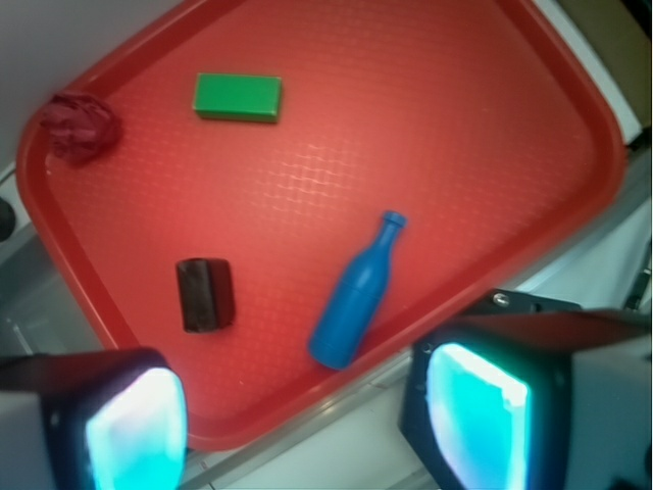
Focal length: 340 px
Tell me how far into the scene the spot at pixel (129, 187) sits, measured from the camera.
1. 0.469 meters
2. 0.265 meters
2.

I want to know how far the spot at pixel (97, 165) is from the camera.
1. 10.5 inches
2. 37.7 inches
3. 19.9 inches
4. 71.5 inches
1.

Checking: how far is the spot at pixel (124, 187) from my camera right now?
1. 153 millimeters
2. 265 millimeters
2.

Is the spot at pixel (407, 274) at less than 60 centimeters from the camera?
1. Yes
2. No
1.

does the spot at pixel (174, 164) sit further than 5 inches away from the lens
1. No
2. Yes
2.

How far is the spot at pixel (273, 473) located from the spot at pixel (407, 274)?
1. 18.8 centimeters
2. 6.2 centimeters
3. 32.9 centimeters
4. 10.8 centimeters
1.

